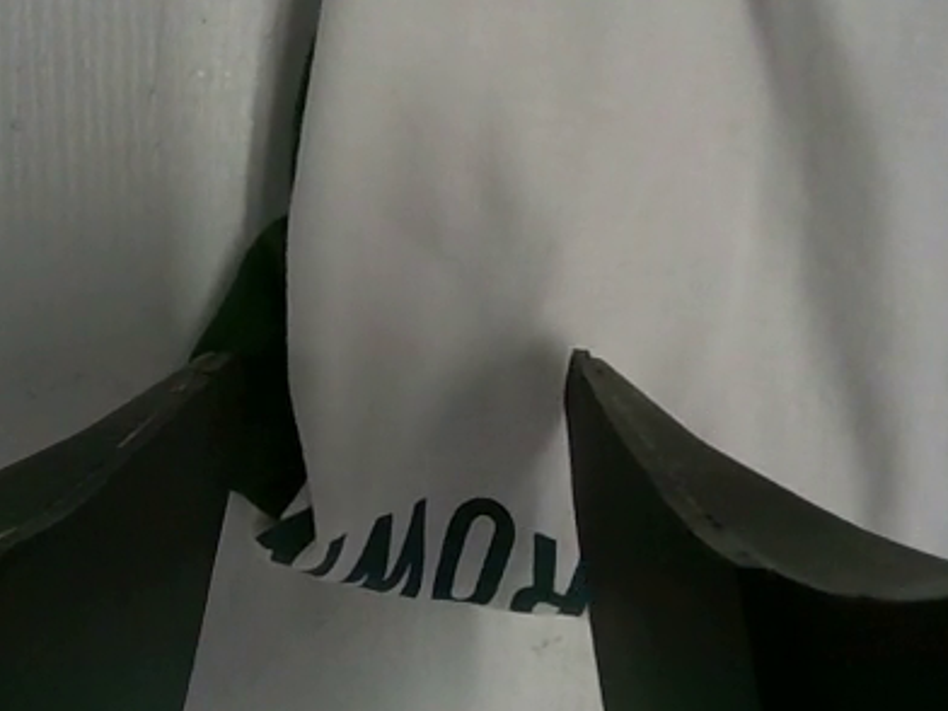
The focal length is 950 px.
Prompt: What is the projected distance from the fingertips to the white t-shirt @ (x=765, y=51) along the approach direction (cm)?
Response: Roughly 5.3 centimeters.

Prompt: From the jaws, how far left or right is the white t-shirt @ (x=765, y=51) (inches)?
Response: Close to 2.5 inches to the right.

